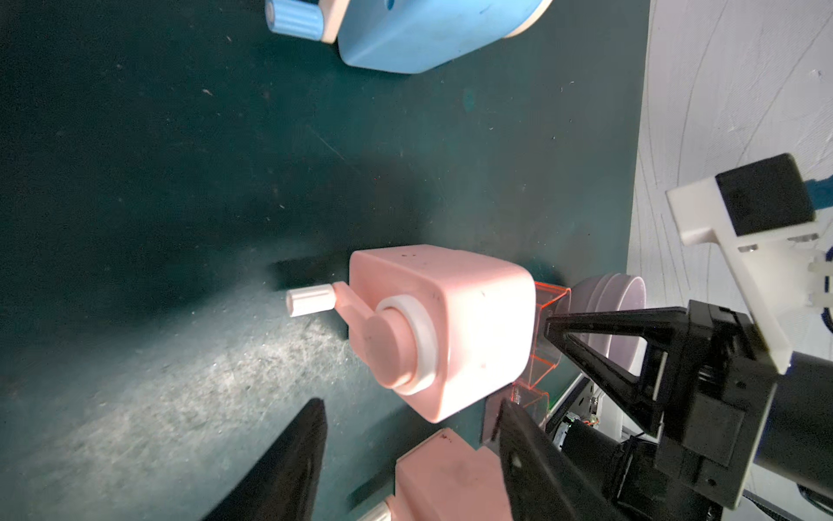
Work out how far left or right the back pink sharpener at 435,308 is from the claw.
8 millimeters right
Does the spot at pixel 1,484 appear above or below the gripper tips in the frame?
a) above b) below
b
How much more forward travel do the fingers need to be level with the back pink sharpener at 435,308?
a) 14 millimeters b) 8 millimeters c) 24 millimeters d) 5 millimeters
c
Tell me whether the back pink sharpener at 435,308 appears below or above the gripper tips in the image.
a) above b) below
a
